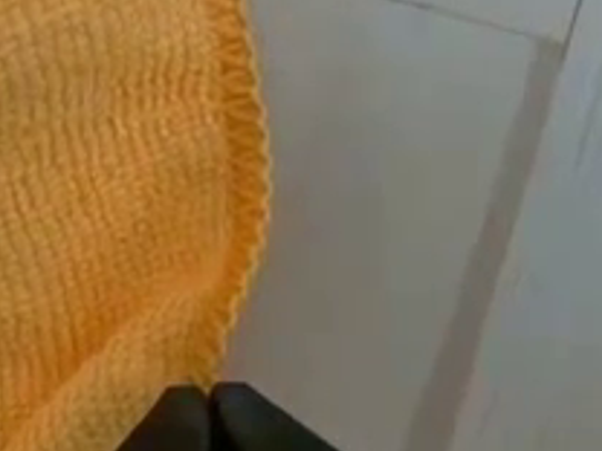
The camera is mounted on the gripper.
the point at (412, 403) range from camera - 0.139m.
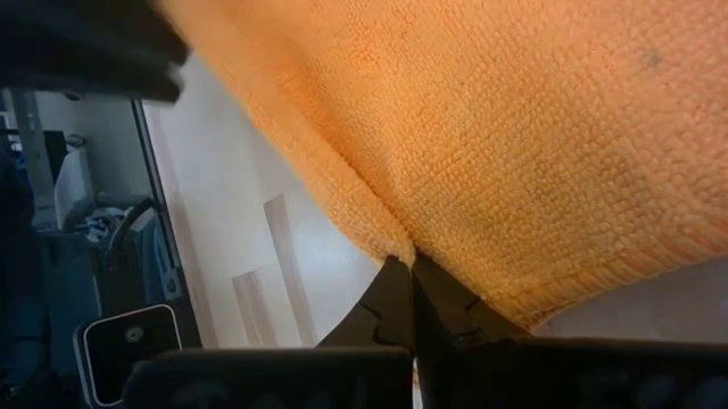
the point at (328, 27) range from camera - 0.122m.
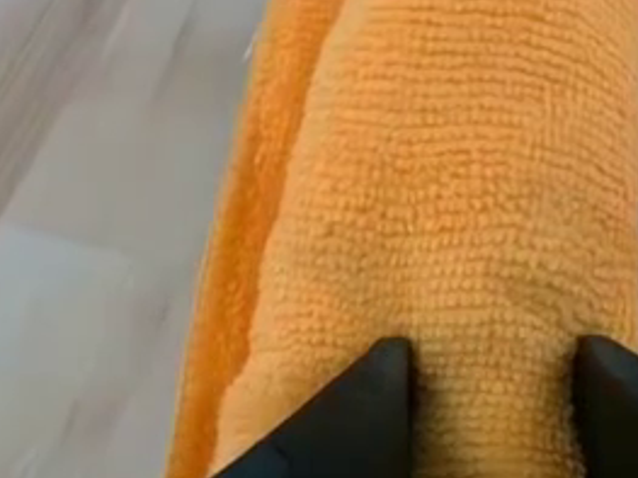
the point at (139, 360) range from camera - 0.138m.
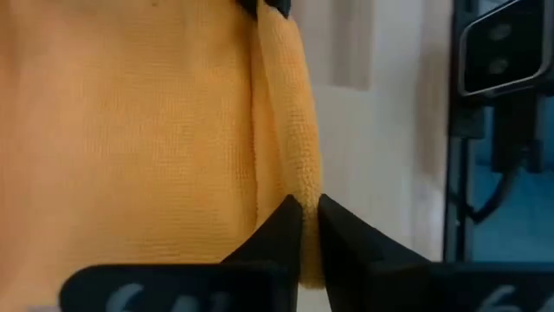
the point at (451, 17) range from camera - 0.193m.
